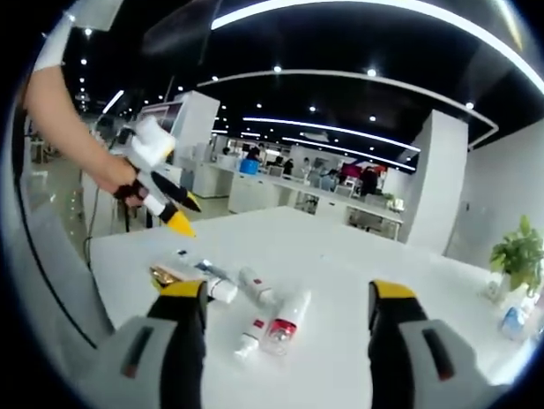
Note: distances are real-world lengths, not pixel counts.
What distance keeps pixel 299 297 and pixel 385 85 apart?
351.1 centimetres

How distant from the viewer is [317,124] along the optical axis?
4666 millimetres

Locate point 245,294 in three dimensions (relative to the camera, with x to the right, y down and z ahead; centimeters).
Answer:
(-5.5, 18.0, 33.7)

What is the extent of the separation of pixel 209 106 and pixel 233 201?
2.941 meters

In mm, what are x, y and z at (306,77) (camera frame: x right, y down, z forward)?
(627, -2474, 2932)

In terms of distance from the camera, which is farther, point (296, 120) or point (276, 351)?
point (296, 120)

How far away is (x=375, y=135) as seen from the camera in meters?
4.121

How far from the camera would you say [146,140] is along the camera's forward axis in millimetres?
213

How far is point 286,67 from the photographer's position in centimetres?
265.1

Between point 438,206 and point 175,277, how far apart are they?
9.284ft

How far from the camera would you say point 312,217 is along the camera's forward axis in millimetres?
1107

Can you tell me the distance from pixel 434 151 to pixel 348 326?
106.07 inches

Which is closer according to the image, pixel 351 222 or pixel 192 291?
pixel 192 291

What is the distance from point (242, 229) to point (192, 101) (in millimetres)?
4582

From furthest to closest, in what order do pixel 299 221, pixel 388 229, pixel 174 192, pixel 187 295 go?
1. pixel 388 229
2. pixel 299 221
3. pixel 174 192
4. pixel 187 295

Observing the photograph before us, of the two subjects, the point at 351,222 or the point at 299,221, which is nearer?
the point at 299,221

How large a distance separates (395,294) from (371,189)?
417.9cm

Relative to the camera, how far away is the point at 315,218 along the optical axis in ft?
3.611

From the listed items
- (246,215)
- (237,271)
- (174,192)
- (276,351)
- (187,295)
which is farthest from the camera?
(246,215)

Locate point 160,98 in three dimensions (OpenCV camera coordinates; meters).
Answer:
(-3.635, -3.326, 4.397)

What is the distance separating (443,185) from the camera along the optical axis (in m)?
1.684

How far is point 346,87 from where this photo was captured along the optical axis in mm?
2807

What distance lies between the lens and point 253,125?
5446 mm
